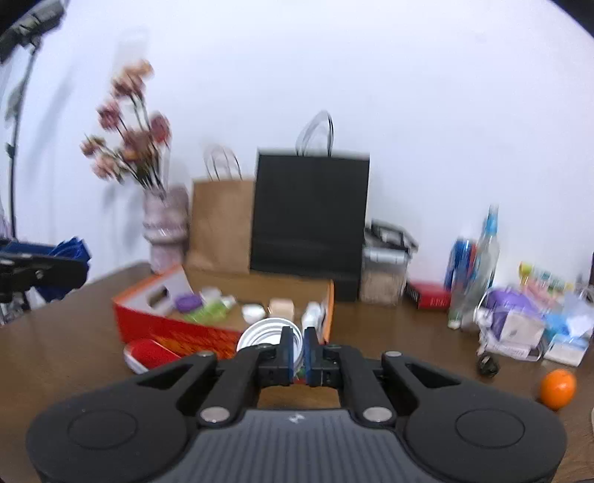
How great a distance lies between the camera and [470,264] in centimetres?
59.1

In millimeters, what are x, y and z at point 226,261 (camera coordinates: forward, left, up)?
(688, 184, 17)

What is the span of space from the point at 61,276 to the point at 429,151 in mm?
735

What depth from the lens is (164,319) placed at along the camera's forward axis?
344 mm

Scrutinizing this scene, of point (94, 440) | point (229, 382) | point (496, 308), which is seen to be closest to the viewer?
point (94, 440)

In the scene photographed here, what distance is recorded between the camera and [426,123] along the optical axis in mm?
576

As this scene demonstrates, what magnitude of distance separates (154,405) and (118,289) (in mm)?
668

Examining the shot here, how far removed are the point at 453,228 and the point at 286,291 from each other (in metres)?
0.460

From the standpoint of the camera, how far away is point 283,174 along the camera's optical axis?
585mm

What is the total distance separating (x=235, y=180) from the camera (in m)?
0.662

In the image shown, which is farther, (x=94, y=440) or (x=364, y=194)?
(x=364, y=194)

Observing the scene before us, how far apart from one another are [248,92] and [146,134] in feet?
0.980

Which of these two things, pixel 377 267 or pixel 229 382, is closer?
pixel 229 382

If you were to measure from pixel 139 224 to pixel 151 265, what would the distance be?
205 mm

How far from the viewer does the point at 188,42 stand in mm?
620

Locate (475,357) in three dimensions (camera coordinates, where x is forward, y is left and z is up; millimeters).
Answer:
(398, -314, -158)

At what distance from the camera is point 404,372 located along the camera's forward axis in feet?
0.248

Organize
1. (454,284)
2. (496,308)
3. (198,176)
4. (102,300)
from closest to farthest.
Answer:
(496,308)
(102,300)
(454,284)
(198,176)

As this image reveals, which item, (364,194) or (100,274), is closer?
(364,194)

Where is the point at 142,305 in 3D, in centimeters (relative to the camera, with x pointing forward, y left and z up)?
(42.5, 27.3, -6.6)

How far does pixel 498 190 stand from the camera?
574mm

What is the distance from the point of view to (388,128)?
603 mm

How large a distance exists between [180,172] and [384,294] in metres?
0.667
